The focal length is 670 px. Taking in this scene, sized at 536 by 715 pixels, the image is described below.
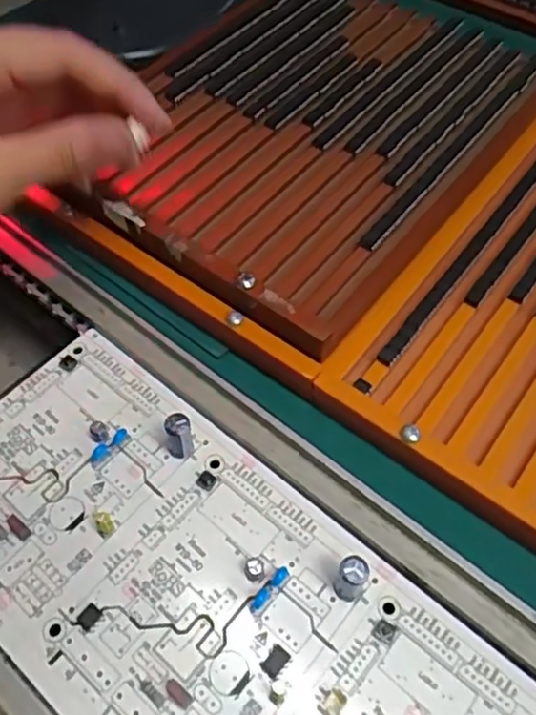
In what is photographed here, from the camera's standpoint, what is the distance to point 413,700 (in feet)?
0.757

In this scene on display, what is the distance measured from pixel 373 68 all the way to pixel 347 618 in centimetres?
27.5

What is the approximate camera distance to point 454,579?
247 mm

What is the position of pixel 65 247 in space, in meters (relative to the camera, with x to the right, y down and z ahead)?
(-0.096, -0.052, 0.311)

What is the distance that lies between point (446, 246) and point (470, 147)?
59 mm

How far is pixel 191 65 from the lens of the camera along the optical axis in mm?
357

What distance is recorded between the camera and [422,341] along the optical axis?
0.926 ft

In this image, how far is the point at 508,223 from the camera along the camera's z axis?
0.319m

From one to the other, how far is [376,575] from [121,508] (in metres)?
0.100

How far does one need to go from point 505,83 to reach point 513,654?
0.907ft

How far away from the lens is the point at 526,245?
31.3 cm

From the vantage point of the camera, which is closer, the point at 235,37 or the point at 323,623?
the point at 323,623

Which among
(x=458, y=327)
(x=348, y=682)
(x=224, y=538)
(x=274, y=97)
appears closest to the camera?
(x=348, y=682)

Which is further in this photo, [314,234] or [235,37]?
[235,37]

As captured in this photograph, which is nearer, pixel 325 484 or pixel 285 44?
pixel 325 484

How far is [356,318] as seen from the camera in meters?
0.281

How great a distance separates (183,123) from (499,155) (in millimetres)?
161

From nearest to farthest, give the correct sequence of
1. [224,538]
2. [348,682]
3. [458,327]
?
[348,682], [224,538], [458,327]

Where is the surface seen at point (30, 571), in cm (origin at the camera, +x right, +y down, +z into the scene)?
(-8.8, 7.9, 24.9)

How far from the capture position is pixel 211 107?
343 mm

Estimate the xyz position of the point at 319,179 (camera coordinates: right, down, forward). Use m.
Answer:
(0.025, -0.085, 0.318)

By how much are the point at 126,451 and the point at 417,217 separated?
0.540 feet

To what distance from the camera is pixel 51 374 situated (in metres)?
0.295
